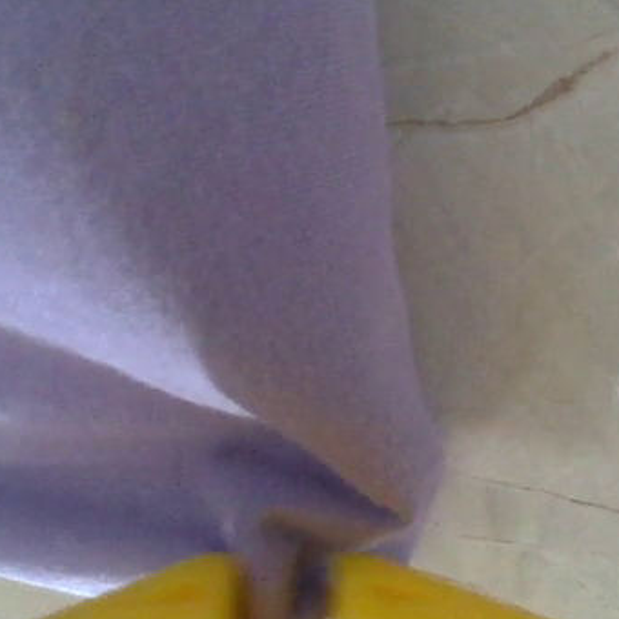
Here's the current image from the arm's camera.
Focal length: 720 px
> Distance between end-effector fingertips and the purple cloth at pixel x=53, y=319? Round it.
Around 0.05 m, I'd say.
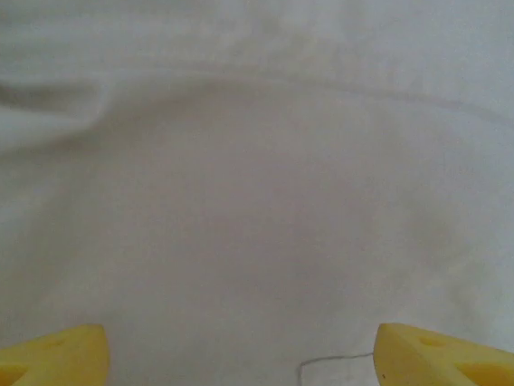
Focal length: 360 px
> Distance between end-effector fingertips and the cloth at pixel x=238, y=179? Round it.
Around 0.05 m, I'd say.
